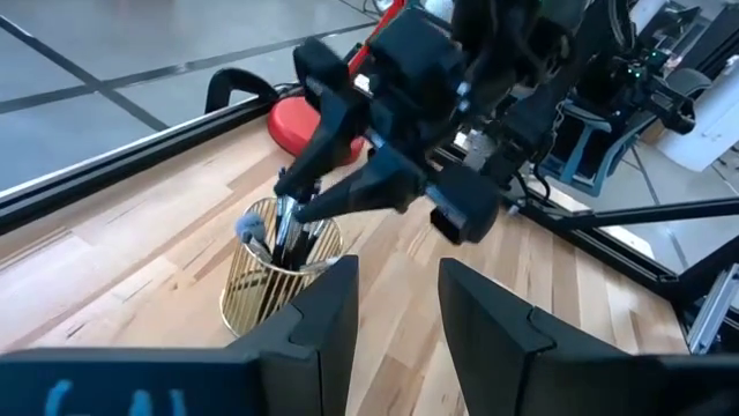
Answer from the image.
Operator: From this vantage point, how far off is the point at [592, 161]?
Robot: 182.5 cm.
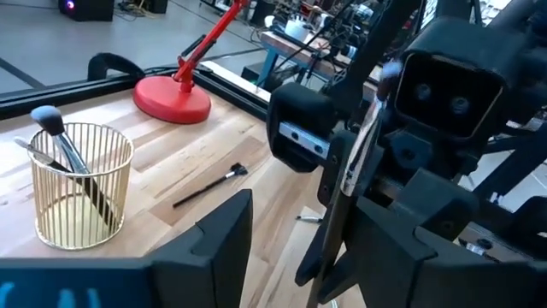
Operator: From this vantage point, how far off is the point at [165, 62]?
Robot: 295.3 cm.
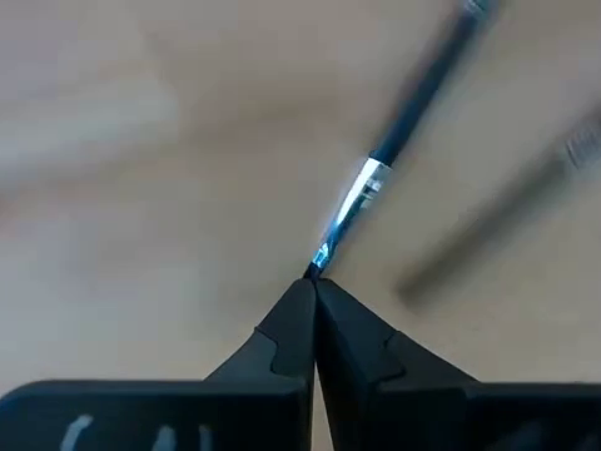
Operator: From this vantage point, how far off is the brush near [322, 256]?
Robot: 10.6 cm.
